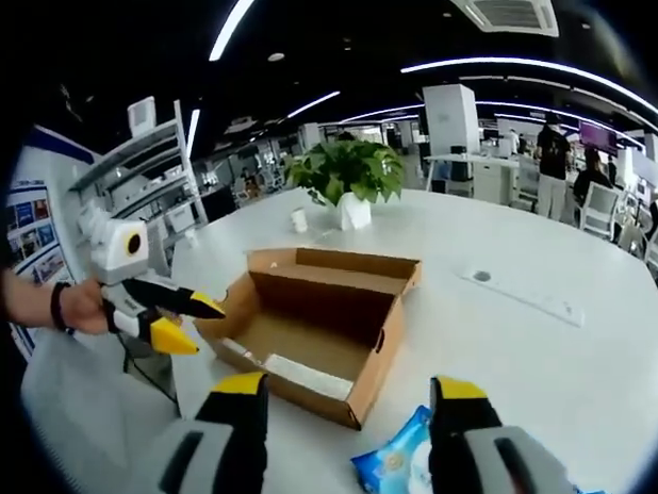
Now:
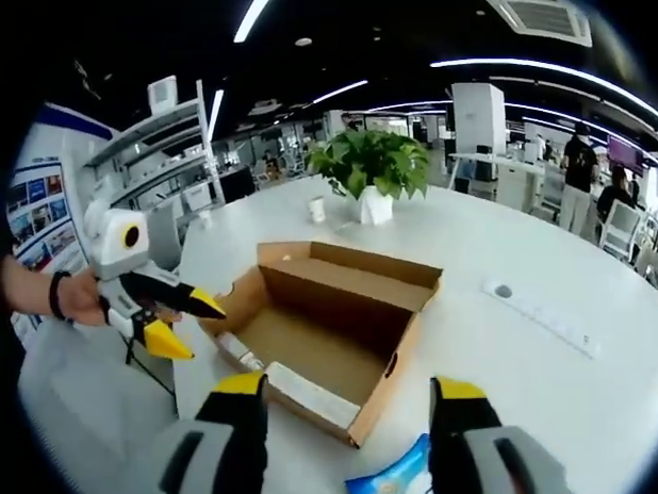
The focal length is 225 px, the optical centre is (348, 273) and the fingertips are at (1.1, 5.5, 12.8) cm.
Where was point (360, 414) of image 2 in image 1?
[355, 387]
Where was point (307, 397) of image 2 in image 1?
[304, 379]
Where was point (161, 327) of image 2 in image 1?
[166, 323]
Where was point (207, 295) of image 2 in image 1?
[206, 297]
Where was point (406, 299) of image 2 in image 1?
[387, 288]
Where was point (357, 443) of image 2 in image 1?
[356, 418]
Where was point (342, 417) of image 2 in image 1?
[338, 392]
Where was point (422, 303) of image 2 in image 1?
[401, 288]
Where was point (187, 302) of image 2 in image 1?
[188, 305]
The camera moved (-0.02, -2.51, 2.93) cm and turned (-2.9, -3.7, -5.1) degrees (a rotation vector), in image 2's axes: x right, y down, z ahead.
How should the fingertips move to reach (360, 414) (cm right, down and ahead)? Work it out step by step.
Match in image 1: (355, 387)
Lens distortion: too large to triangulate
Estimated depth ≈ 15.7 cm
Right of the camera ≈ 1.0 cm
Down from the camera ≈ 11.6 cm
Offset = (right, down, depth) − fingertips = (1.0, 11.6, 15.7) − (1.1, 5.5, 12.8) = (-0.1, 6.1, 2.9) cm
Between the fingers? no
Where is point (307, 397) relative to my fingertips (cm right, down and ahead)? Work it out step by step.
Match in image 1: (304, 379)
Lens distortion: too large to triangulate
Estimated depth ≈ 19.8 cm
Right of the camera ≈ -4.1 cm
Down from the camera ≈ 12.5 cm
Offset = (right, down, depth) − fingertips = (-4.1, 12.5, 19.8) − (1.1, 5.5, 12.8) = (-5.2, 7.0, 7.0) cm
Between the fingers? no
